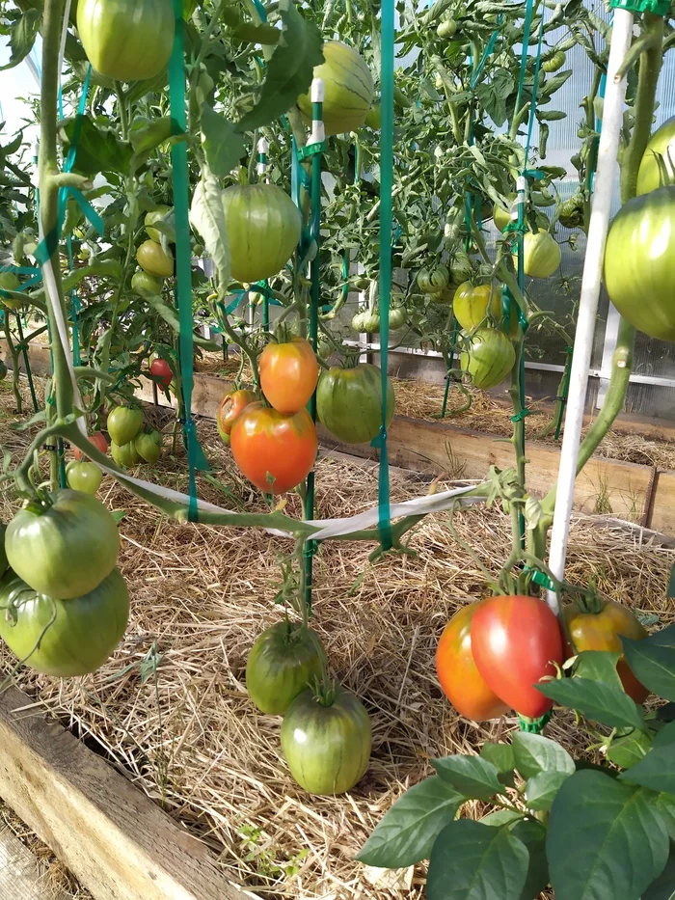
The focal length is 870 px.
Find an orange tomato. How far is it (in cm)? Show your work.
Position in the image: (465, 670)
Endpoints: (450, 619), (478, 721)
Span in pixels = √((478 - 450)² + (721 - 619)²) = 106 px
True span ≈ 8.5 cm
Distance = focal length · true span / span in pixels = 870 · 8.5 / 106 = 69.8 cm
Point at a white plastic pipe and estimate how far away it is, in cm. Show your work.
Position in the image: (590, 294)
Endpoints: (552, 608), (624, 10)
Span in pixels = √((624 - 552)² + (608 - 10)²) = 602 px
True span ≈ 42.6 cm
Distance = focal length · true span / span in pixels = 870 · 42.6 / 602 = 61.6 cm
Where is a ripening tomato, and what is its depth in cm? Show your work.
Position in the image: (517, 649)
Endpoints: (505, 596), (531, 718)
Span in pixels = √((531 - 505)² + (718 - 596)²) = 125 px
True span ≈ 9.1 cm
Distance = focal length · true span / span in pixels = 870 · 9.1 / 125 = 63.3 cm
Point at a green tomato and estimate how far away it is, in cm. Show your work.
Position in the image: (63, 544)
Endpoints: (7, 555), (119, 534)
Span in pixels = √((119 - 7)² + (555 - 534)²) = 114 px
True span ≈ 7.8 cm
Distance = focal length · true span / span in pixels = 870 · 7.8 / 114 = 59.5 cm
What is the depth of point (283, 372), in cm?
75.0
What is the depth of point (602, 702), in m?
0.571
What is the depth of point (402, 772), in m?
0.966
